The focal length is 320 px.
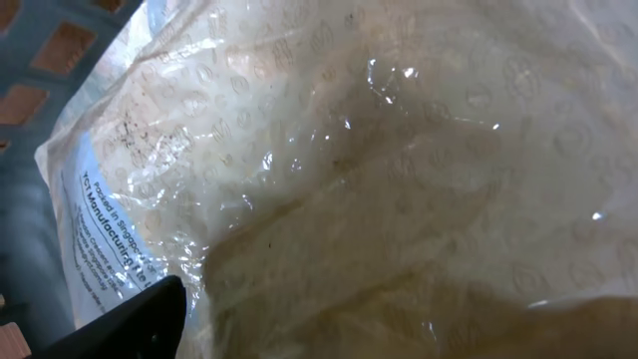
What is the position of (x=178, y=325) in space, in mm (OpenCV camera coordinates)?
(-41, 41, 92)

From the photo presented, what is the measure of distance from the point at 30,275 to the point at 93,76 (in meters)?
0.124

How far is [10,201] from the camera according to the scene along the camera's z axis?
0.566 feet

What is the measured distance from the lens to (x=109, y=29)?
0.124 meters

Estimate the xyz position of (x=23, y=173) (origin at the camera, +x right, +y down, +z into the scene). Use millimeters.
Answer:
(-153, -4, 165)

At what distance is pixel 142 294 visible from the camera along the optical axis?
79mm

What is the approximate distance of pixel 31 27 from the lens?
0.111 meters

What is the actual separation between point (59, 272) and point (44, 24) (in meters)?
0.137

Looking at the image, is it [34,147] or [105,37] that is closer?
[105,37]

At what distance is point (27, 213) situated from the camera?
0.178 metres

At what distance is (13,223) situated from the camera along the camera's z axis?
177mm

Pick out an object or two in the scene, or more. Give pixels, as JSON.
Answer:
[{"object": "white printed label", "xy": [105, 239]}, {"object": "clear plastic packet", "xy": [400, 171]}]

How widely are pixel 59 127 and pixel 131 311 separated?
124 millimetres

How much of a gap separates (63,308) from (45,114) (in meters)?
0.109

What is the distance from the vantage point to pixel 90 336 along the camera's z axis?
0.061m

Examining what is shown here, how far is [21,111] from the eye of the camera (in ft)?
0.450
